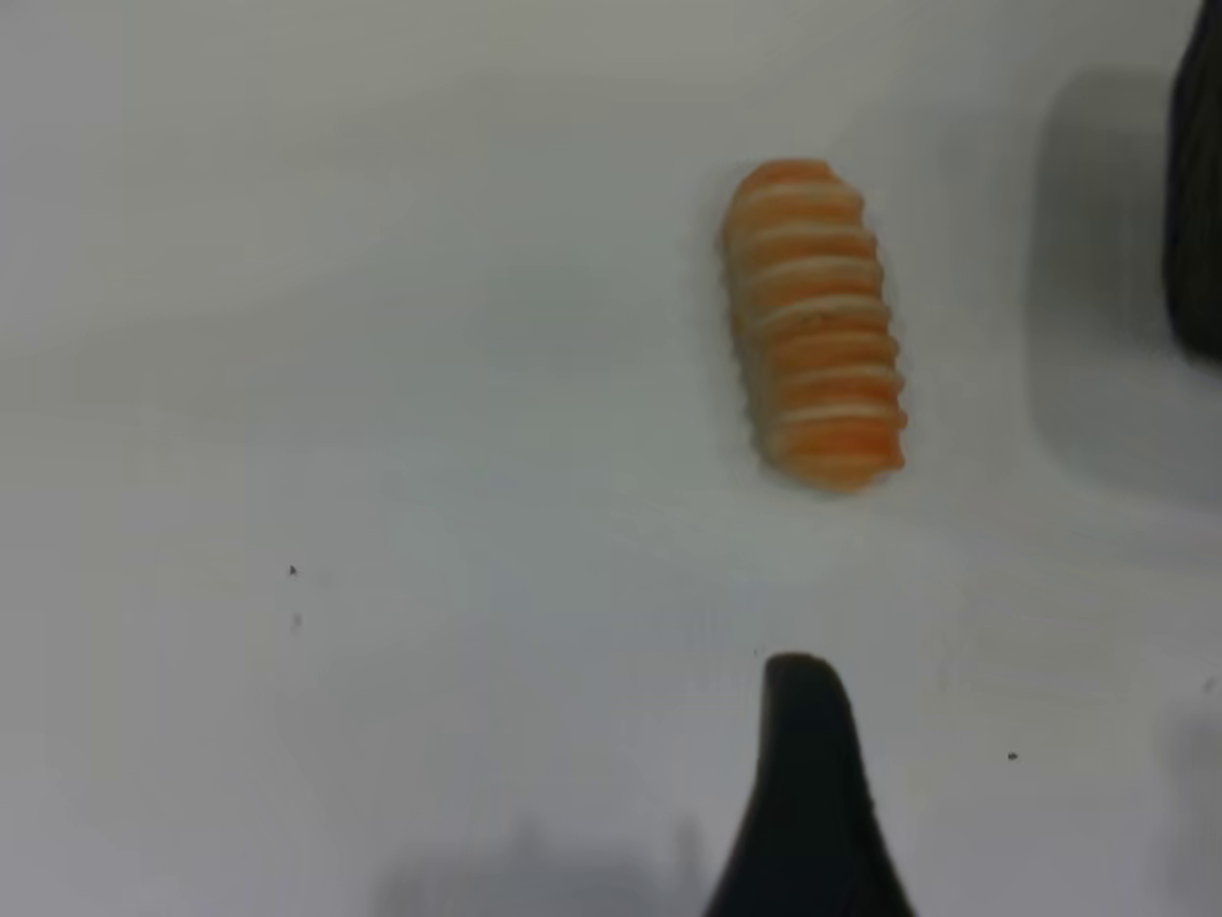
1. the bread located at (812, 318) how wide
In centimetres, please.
Probably around 6.8 centimetres.
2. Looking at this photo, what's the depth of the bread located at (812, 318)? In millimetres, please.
It's 477 millimetres away.
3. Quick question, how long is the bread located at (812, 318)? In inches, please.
5.9 inches.
